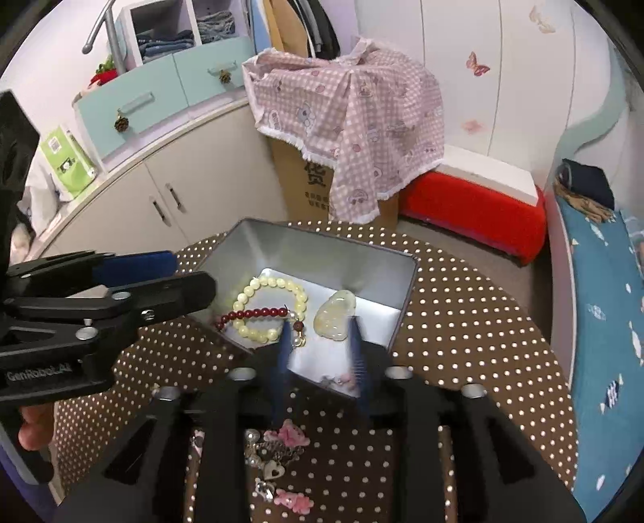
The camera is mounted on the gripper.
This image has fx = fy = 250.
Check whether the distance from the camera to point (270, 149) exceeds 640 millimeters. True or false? true
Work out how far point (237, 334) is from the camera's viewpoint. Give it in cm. 20.1 centimeters
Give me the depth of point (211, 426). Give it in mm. 53 millimeters
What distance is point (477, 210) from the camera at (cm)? 96.1 centimeters
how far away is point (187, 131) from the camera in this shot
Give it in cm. 65.5 centimeters
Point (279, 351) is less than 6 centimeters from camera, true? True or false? false
